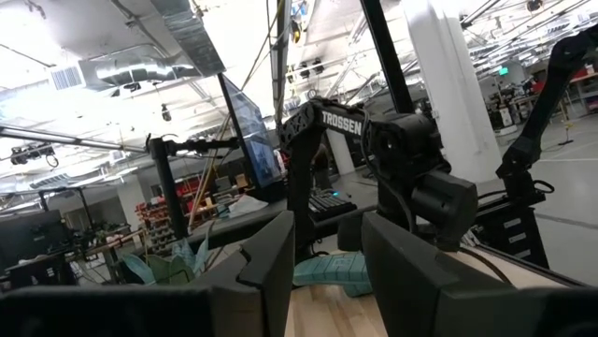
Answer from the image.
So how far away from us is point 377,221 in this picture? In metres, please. 0.095 m
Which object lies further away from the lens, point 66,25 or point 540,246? Point 66,25
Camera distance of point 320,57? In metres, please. 4.847 m
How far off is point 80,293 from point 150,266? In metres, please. 0.525 m
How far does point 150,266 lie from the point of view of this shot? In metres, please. 0.491 m
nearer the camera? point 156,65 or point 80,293 Point 80,293
